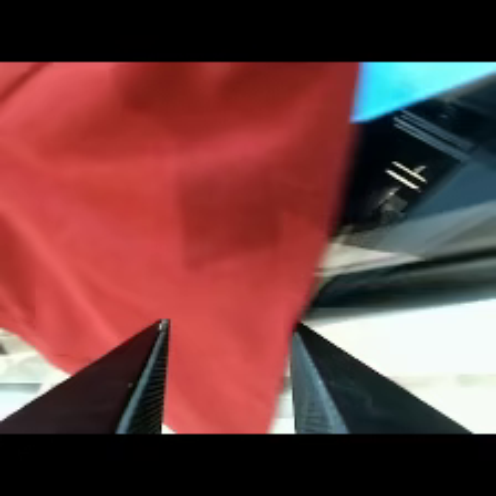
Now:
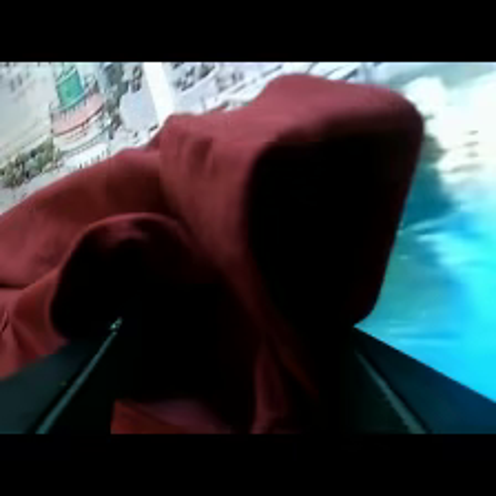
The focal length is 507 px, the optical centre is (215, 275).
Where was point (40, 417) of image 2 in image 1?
on the gripper
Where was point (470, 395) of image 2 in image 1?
on the gripper
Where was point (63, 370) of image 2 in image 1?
on the gripper
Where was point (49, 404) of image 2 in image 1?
on the gripper
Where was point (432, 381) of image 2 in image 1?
on the gripper
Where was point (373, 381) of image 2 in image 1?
on the gripper
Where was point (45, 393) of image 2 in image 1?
on the gripper
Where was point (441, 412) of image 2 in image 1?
on the gripper
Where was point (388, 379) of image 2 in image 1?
on the gripper
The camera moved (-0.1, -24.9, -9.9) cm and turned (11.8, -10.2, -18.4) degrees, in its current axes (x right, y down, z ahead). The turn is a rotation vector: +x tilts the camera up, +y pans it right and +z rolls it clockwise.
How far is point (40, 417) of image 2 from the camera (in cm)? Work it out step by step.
In image 1: it moves with the camera, so can't triangulate
Depth ≈ 10.9 cm
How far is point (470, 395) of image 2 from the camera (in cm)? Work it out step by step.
In image 1: it moves with the camera, so can't triangulate
Depth ≈ 11.4 cm
